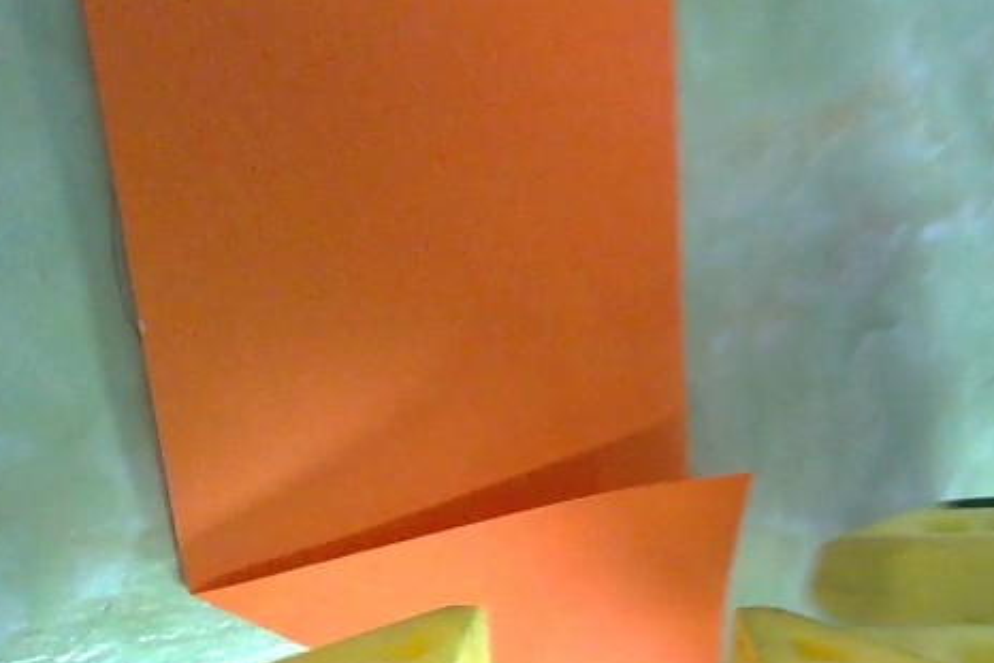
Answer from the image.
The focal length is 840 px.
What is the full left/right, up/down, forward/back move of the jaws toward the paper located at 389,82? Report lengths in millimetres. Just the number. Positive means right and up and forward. (-36, 43, 66)
